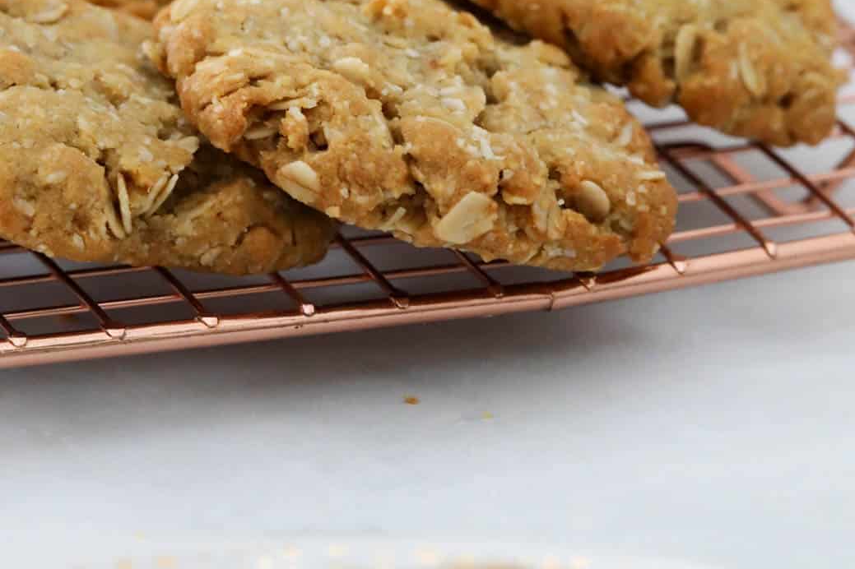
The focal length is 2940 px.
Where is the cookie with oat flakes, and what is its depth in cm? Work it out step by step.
Location: (413, 118)
Endpoints: (155, 20), (671, 220)
Size in pixels = √((671 - 155)² + (220 - 20)²) = 553 px
Physical size ≈ 7.3 cm
Distance from the camera = focal length × physical size / size in pixels = 2940 × 7.3 / 553 = 38.8 cm
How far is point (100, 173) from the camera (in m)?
0.371
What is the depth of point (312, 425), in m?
0.386
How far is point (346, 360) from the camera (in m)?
0.400
